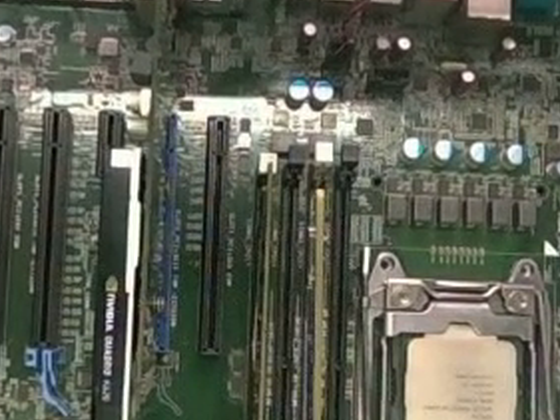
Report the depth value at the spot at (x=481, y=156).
About 31.1 cm.
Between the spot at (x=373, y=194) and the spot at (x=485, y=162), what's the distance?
About 4.7 cm.
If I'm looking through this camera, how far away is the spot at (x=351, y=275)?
About 30.6 cm.
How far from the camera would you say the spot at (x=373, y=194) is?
About 31.1 cm.
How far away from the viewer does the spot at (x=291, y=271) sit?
About 30.1 cm.
